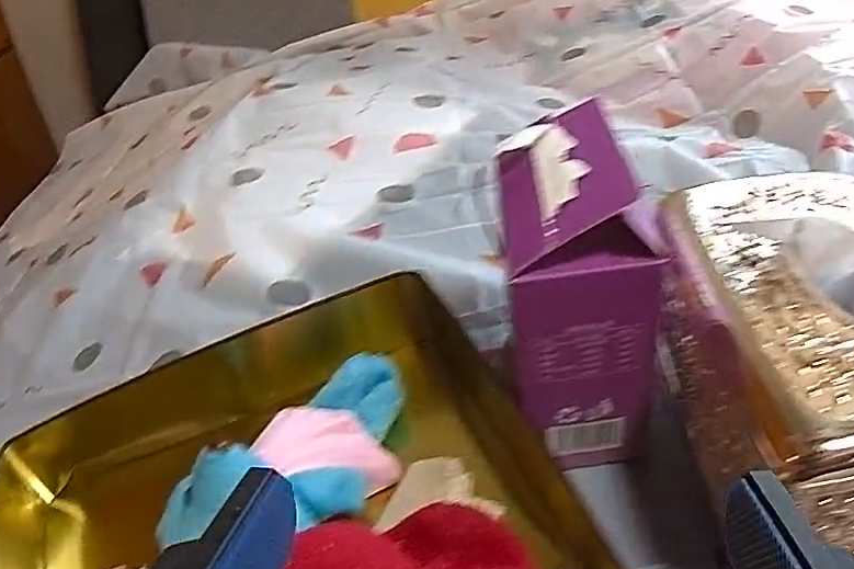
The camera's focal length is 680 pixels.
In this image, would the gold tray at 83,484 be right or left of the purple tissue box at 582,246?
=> left
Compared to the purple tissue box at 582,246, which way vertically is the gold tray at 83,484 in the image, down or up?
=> down
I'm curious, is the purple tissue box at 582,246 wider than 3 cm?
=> yes
